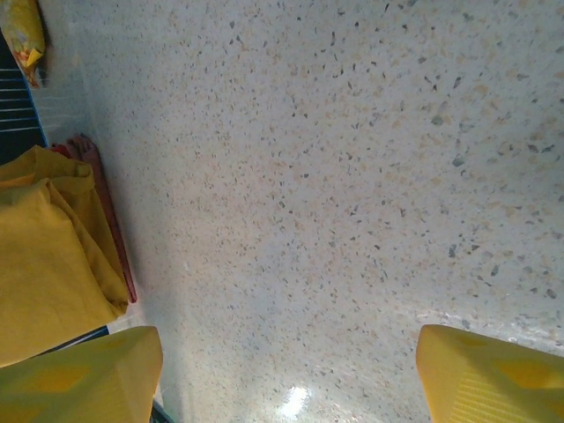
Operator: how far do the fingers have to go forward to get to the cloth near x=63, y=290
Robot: 22.8 cm
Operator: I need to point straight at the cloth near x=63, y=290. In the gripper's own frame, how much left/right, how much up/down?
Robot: 24.2 cm to the left, 16.6 cm down
